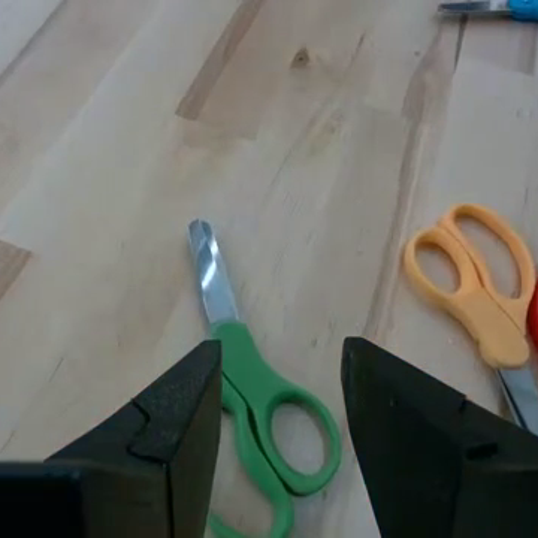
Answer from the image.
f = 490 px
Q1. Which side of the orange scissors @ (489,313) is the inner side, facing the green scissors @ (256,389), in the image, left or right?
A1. left

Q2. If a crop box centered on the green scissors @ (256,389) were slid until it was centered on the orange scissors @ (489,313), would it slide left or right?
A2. right

